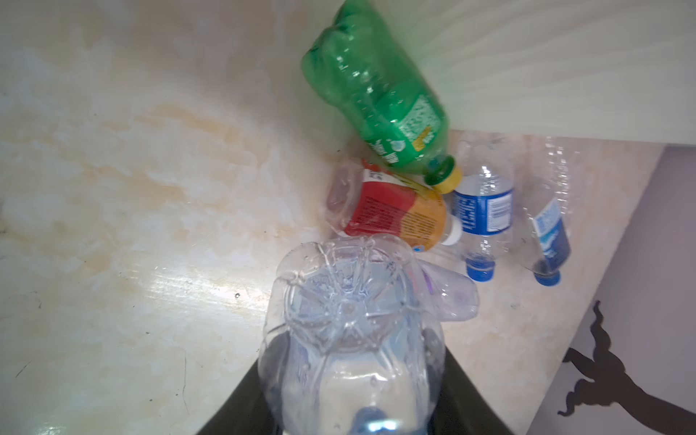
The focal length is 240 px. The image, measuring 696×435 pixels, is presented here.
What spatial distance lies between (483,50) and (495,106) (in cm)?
4.1

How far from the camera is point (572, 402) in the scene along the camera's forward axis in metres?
0.534

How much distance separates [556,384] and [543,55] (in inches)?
29.32

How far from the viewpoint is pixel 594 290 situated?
502 mm

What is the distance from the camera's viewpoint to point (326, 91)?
165 millimetres

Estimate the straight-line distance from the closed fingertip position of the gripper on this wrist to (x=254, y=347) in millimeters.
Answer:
175

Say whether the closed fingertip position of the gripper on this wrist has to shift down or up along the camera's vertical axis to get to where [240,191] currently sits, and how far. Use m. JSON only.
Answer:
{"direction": "up", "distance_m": 0.063}

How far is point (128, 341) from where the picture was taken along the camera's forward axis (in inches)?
7.23

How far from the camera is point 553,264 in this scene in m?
0.312

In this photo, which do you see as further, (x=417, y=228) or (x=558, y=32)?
(x=417, y=228)

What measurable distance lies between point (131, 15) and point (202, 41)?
0.037 metres

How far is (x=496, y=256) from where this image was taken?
10.80 inches

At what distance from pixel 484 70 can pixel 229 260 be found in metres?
0.221

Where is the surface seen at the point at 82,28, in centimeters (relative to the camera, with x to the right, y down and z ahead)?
(-15.5, -9.6, 13.9)

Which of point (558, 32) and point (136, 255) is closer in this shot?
point (558, 32)

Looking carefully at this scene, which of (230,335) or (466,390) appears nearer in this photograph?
(466,390)

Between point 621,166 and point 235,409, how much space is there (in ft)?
2.109

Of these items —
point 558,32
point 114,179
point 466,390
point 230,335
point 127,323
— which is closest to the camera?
point 466,390

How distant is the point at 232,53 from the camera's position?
0.169 meters

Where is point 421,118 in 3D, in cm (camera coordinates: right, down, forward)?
(4.9, -5.8, 17.1)

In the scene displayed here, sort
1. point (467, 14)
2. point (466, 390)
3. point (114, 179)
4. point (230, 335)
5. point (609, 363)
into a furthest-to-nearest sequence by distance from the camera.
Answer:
point (609, 363)
point (230, 335)
point (114, 179)
point (467, 14)
point (466, 390)

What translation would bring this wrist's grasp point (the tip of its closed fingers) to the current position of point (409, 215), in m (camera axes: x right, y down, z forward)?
(0.046, -0.045, 0.097)

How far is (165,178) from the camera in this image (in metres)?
0.170

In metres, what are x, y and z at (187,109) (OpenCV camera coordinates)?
(-0.113, -0.063, 0.166)

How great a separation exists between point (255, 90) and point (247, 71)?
0.013 meters

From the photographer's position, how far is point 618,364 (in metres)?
0.498

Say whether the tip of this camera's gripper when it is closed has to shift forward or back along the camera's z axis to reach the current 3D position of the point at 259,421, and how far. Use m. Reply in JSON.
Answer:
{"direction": "back", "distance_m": 0.029}
